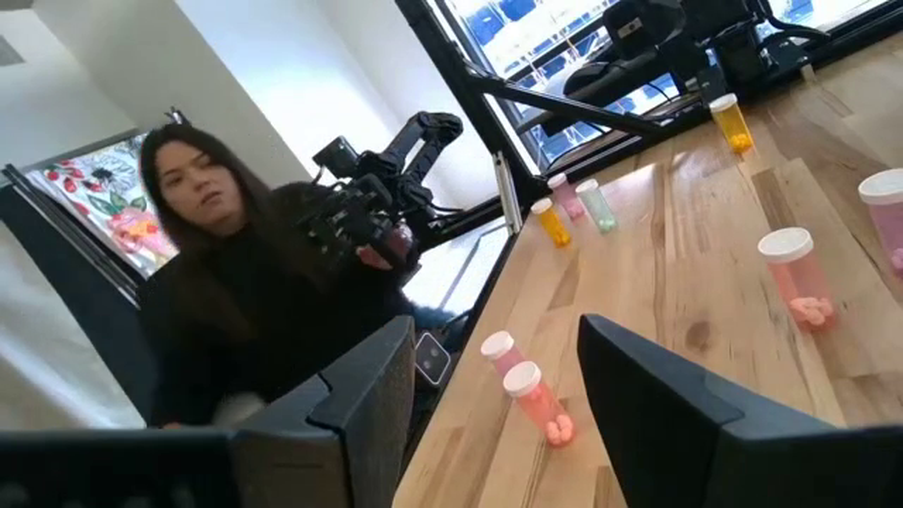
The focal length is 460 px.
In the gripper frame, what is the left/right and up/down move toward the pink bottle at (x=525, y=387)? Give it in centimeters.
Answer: Right: 3.2 centimeters / down: 13.5 centimeters
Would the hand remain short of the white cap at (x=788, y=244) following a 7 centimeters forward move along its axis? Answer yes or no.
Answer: Yes
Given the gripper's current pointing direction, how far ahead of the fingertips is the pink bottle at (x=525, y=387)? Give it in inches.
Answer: Around 6.3 inches
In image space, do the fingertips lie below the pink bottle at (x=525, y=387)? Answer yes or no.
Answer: No
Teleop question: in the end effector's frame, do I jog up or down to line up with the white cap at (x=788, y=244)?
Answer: Down
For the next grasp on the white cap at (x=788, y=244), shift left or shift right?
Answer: Right
